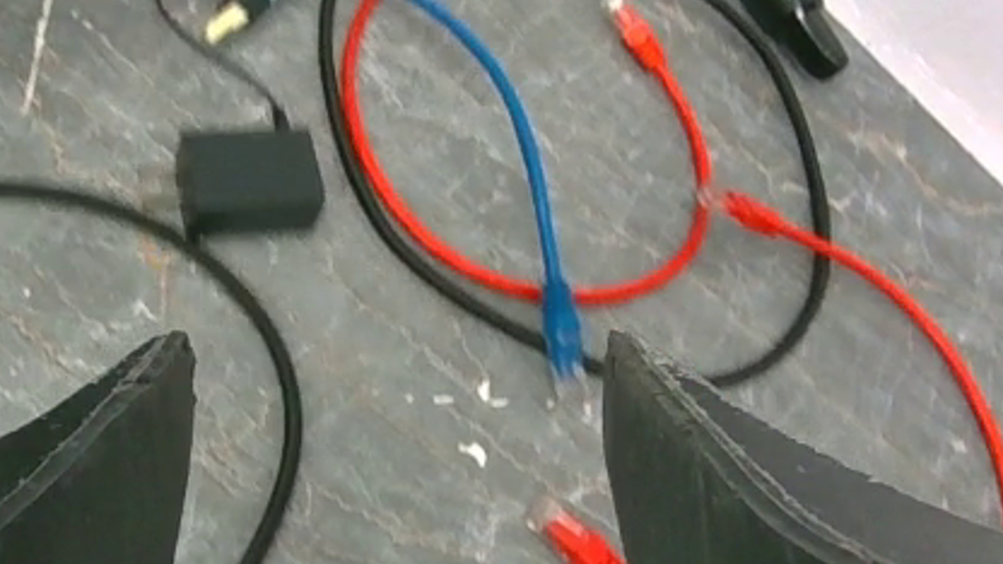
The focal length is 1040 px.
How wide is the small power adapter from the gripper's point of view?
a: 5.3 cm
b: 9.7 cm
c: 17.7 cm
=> a
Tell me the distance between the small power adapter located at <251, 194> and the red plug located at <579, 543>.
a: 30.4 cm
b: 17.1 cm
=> b
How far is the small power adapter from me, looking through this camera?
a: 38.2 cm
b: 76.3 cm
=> a
